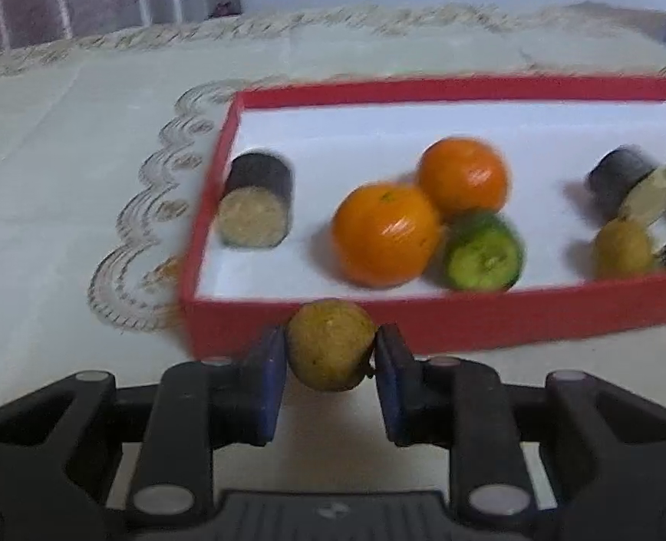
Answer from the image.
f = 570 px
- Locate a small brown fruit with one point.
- (331, 342)
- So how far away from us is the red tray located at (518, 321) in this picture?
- Approximately 0.195 meters.
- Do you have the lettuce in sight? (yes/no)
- no
